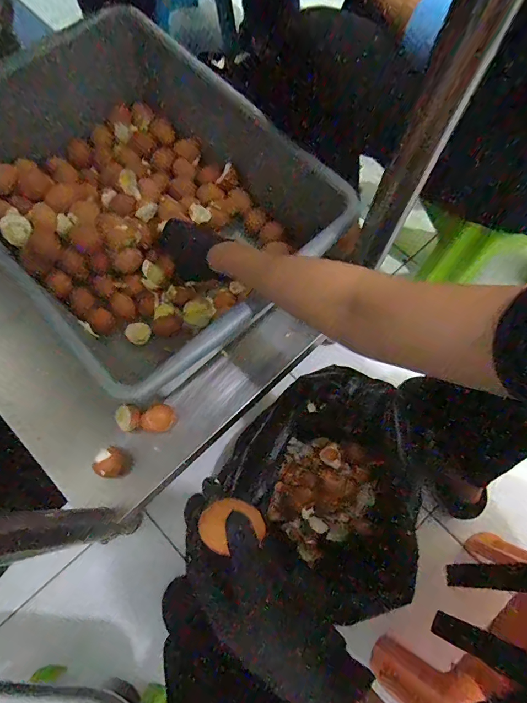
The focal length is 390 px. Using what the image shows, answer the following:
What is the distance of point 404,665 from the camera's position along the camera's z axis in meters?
0.560

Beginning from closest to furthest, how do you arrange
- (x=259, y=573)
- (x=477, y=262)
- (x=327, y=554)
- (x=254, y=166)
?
(x=259, y=573)
(x=327, y=554)
(x=254, y=166)
(x=477, y=262)

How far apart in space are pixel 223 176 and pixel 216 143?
53 mm

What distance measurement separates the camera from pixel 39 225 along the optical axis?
2.035 feet

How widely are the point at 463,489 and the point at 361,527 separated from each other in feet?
0.571

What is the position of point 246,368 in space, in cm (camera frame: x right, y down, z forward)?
(-3.1, 3.4, 68.2)

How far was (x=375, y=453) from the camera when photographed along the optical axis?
2.145 ft

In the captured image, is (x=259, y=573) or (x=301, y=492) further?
(x=301, y=492)

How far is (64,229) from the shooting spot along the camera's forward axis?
0.631 m

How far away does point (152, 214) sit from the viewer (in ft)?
2.206

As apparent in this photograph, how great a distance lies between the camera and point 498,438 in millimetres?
582

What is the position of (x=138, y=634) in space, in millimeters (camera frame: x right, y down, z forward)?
(-230, 525, 656)

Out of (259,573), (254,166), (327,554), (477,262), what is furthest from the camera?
(477,262)

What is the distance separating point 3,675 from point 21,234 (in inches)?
29.43

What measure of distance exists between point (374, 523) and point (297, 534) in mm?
131

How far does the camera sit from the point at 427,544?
2.305 feet

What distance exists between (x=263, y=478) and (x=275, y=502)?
47 millimetres

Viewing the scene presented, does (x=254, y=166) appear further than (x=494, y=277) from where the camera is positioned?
No

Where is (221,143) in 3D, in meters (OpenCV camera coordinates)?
(-0.073, -0.354, 0.724)

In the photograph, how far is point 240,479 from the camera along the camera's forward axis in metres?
0.666

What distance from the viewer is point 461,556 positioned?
0.686 m

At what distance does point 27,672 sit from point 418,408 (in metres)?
0.825

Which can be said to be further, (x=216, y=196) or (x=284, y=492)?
(x=216, y=196)
